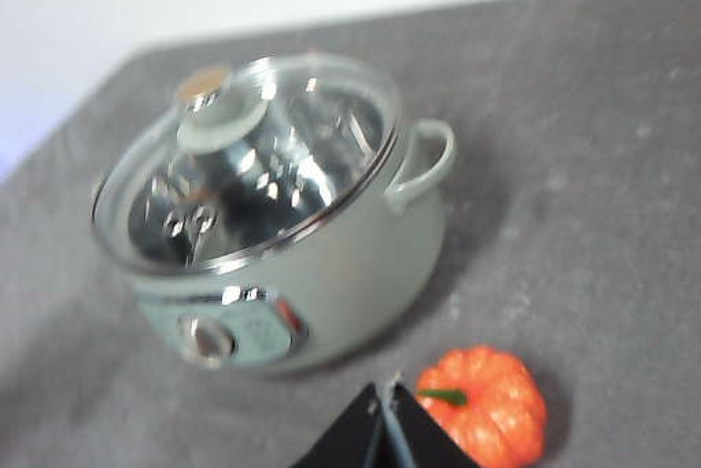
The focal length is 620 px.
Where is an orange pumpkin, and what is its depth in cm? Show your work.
Position in the image: (480, 394)
Endpoints: (445, 355), (540, 456)
Span in pixels = sqrt((540 - 445)**2 + (456 - 355)**2) = 139 px
Real span ~ 8.0 cm
Depth = focal length * real span / span in pixels = 620 * 8.0 / 139 = 35.7 cm
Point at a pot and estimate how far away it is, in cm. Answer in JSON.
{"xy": [268, 220], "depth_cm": 57.0}
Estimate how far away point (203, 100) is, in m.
0.402
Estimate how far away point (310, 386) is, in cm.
46.8
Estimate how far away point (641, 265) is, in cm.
44.4
